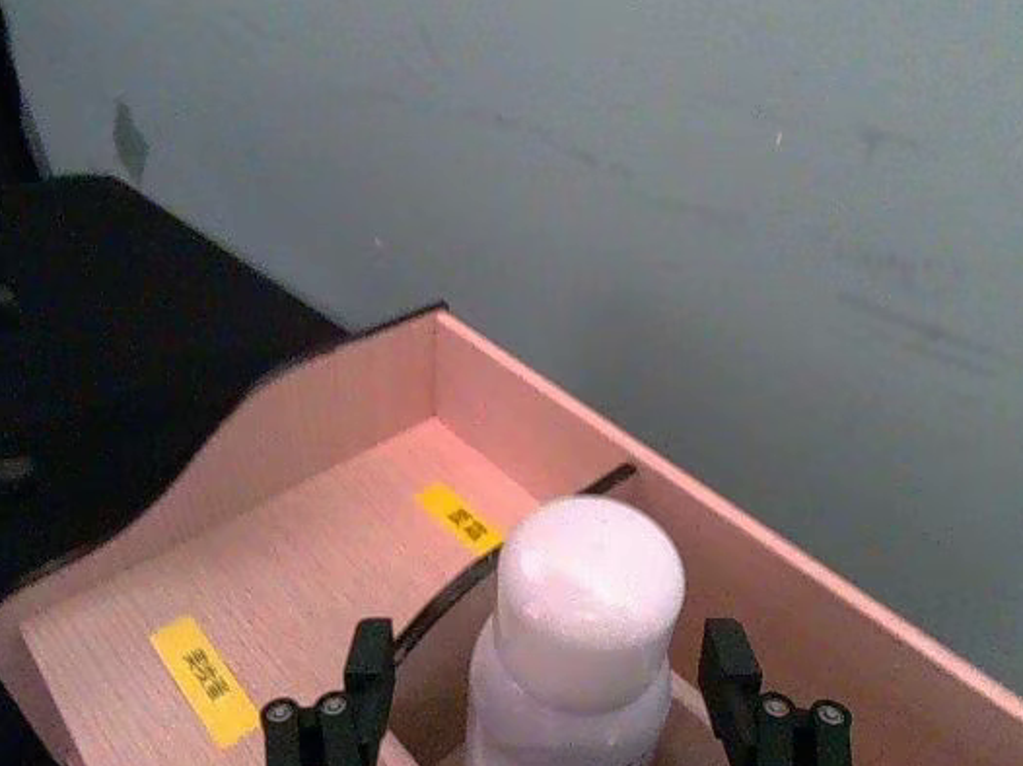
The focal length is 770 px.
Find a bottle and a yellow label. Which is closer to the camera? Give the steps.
Bottle: pixel (566, 716), depth ≈ 14.6 cm
Yellow label: pixel (195, 663), depth ≈ 23.8 cm
Depths: 14.6 < 23.8
Answer: bottle
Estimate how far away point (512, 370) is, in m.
0.28
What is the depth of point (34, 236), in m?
0.61
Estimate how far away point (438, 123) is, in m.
0.40
